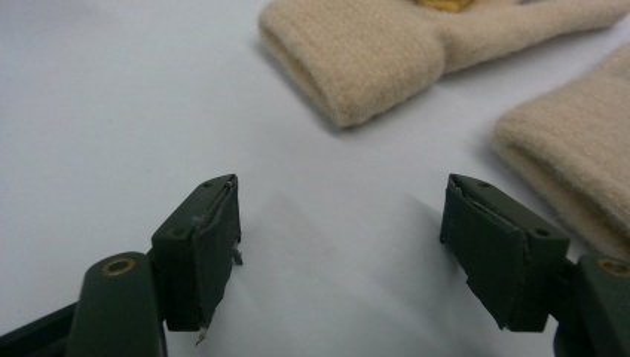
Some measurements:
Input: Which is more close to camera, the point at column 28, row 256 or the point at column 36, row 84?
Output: The point at column 28, row 256
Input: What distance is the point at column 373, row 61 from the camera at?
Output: About 12.0 cm
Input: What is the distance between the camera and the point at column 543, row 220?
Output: About 6.6 cm
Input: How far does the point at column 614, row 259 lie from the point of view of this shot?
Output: About 6.0 cm
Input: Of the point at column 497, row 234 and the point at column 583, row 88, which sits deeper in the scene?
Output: The point at column 583, row 88
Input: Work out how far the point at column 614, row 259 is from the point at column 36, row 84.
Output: About 20.8 cm
